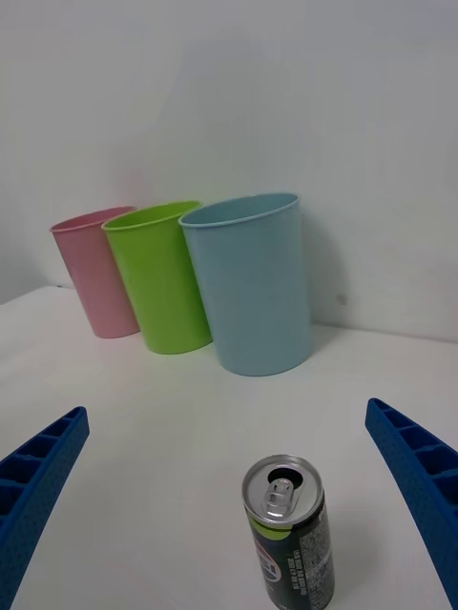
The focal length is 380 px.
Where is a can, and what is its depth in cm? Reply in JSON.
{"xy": [286, 534], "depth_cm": 21.9}
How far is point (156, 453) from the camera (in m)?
0.426
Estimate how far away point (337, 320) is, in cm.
60.0
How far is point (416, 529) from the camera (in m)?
0.295
